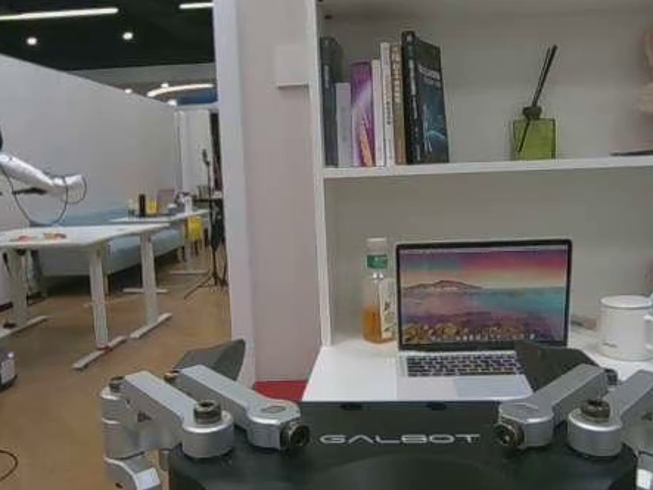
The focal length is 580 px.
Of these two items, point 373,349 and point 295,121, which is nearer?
point 373,349

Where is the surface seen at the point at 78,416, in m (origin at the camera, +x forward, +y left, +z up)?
(2.816, 1.164, -0.808)

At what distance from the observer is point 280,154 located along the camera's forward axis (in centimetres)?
135.1

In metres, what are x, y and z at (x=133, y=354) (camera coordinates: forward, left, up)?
(3.690, 1.195, -0.680)

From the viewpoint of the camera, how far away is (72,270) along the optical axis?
18.486ft

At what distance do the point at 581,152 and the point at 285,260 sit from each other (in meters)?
0.72

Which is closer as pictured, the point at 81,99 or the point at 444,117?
the point at 444,117

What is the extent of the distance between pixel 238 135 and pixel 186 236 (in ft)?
18.58

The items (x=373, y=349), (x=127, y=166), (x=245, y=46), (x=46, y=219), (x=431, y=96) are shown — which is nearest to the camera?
(x=373, y=349)

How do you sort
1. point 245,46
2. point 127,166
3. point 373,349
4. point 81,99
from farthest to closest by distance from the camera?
point 127,166 > point 81,99 > point 245,46 > point 373,349

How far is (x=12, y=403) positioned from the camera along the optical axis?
118.76 inches

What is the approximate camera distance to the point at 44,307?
5.17 m

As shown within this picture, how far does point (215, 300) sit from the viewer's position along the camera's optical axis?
5100 mm

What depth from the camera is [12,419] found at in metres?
2.81

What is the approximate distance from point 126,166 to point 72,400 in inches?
179.71

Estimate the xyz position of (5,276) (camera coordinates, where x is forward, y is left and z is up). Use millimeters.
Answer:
(5114, 2763, -269)

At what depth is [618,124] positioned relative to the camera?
124.9 centimetres

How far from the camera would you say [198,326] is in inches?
168.77

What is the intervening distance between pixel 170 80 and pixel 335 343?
501.8 centimetres

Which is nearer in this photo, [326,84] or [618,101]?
[326,84]

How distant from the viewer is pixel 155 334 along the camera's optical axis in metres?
4.17

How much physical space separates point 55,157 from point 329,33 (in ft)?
17.12

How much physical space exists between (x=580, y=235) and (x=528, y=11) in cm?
50.9
